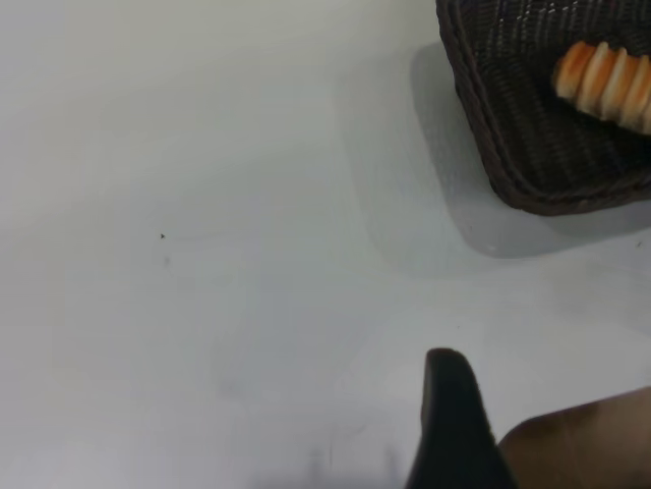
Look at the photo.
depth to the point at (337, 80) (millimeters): 541
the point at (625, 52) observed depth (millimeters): 463
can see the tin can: No
